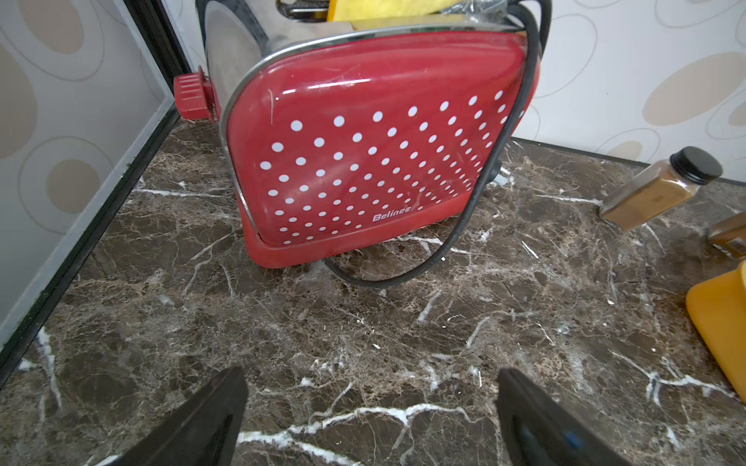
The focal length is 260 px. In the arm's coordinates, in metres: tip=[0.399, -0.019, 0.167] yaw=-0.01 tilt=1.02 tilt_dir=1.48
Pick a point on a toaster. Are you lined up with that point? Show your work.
Toaster: at (364, 154)
Spot straight below the gripper: (346, 392)
Offset right in the image ≈ -0.001 m
Offset up in the image ≈ 0.126 m
Image right, in the arm's axes = (cos(yaw), sin(yaw)) = (cos(-0.01), sin(-0.01)) = (1.000, -0.010)
Image up, in the arm's axes = (-sin(yaw), cos(yaw)) = (0.010, 1.000)
Move = offset right × image right + offset up × image up = -0.001 × (1.000, -0.010) + 0.126 × (0.010, 1.000) = (0.000, 0.126) m
Target = tip + move = (0.399, -0.019) + (0.000, 0.126) = (0.399, 0.107) m
Distance to move = √(0.000² + 0.126²) = 0.126 m
Lined up (within 0.02 m)? 0.126 ≥ 0.02, so no
